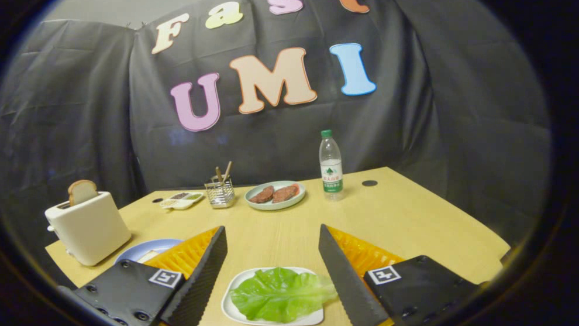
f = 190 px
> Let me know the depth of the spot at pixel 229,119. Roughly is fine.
89 centimetres
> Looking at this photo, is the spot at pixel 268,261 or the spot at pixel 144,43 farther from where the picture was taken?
the spot at pixel 144,43
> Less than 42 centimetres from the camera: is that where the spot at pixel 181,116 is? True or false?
false
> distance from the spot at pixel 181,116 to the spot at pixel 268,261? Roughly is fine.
94 centimetres
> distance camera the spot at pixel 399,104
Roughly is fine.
76 centimetres
